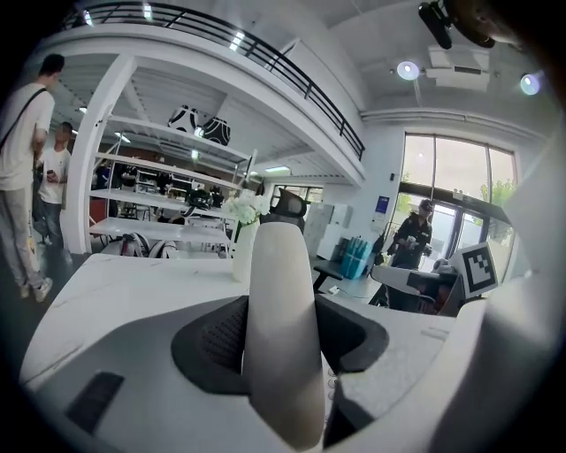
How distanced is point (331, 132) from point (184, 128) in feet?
7.87

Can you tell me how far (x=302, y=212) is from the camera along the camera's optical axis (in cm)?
102.5

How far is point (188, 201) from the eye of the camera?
1.49 m

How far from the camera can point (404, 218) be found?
107.95 inches

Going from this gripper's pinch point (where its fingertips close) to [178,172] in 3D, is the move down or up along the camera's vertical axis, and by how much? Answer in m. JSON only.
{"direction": "up", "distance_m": 0.685}

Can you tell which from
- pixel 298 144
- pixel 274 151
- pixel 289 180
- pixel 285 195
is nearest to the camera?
pixel 285 195

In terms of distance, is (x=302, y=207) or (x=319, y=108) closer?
(x=302, y=207)

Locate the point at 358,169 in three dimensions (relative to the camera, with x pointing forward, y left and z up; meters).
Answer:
(3.089, -2.058, 1.554)

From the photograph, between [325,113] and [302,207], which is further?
[325,113]

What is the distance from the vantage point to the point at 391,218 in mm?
2905

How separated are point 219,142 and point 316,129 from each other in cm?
163.8

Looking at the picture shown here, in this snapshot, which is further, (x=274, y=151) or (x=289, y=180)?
(x=289, y=180)

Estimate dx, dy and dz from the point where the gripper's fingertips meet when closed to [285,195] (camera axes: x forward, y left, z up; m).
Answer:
(0.707, -0.019, 0.253)

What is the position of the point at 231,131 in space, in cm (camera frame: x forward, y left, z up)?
(282.7, 124.4, 243.5)

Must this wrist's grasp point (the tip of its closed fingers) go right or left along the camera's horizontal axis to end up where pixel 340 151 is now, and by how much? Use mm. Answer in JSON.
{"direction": "right", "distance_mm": 1284}

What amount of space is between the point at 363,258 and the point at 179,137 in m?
3.72

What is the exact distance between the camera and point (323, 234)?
391.1cm

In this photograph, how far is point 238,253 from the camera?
1.263ft

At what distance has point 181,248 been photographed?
2239 millimetres

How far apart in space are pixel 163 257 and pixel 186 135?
1.33m

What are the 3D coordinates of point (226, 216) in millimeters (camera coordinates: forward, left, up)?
(1792, 754, 164)

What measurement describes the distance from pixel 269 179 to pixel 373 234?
4975 millimetres

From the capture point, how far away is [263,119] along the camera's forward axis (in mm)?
2176

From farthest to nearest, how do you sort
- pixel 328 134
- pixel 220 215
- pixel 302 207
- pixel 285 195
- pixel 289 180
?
pixel 289 180, pixel 328 134, pixel 220 215, pixel 302 207, pixel 285 195

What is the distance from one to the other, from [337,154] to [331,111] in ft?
3.46

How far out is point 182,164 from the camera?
15.730 feet

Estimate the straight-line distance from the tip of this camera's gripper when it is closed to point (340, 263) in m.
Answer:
4.03
